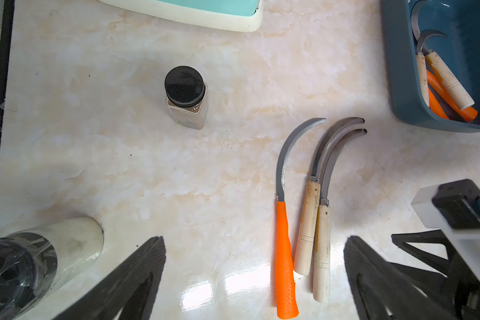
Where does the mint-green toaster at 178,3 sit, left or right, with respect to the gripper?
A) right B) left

B) left

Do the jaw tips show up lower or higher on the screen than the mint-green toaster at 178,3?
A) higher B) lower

B) lower

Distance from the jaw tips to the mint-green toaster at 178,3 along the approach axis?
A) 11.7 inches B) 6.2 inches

A) 11.7 inches

